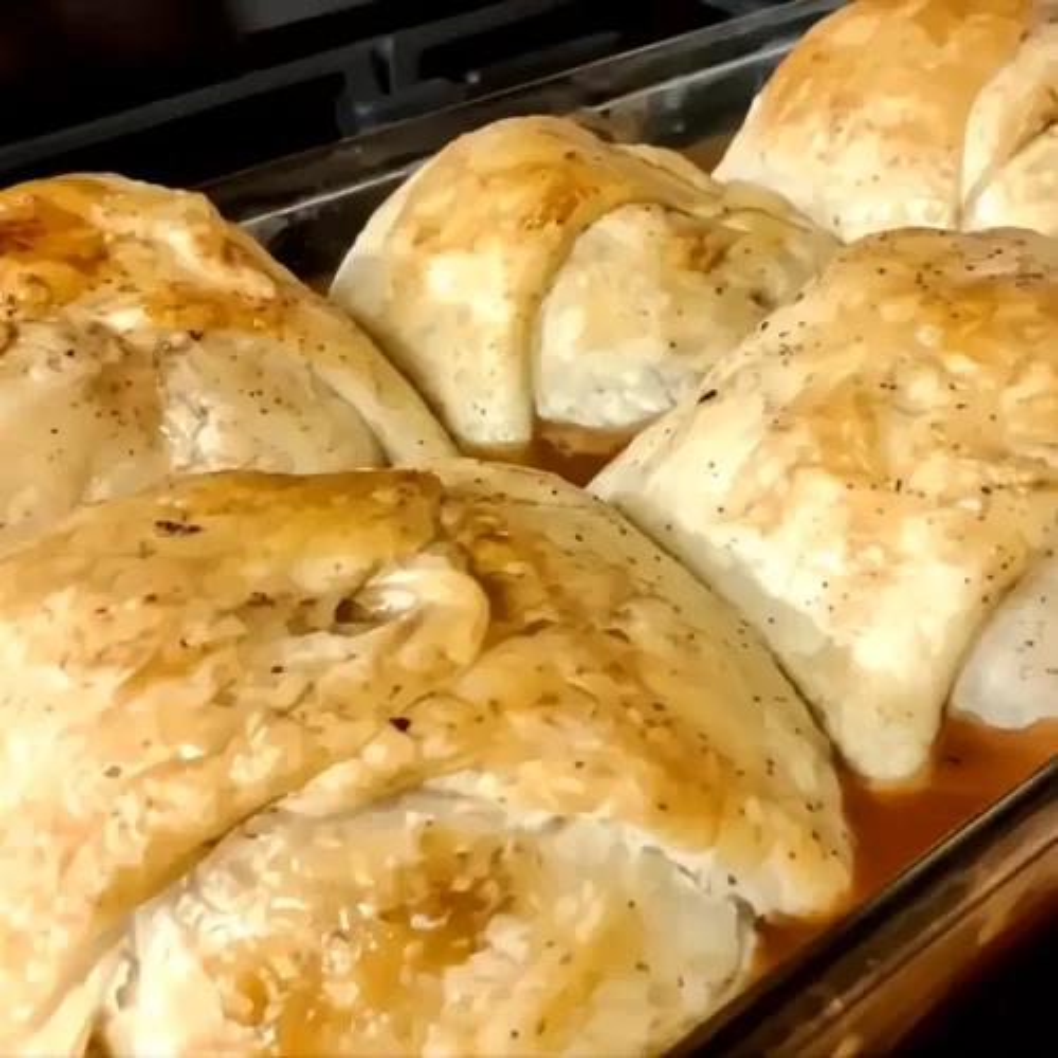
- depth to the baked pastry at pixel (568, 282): 499 millimetres
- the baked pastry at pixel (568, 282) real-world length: 100 millimetres
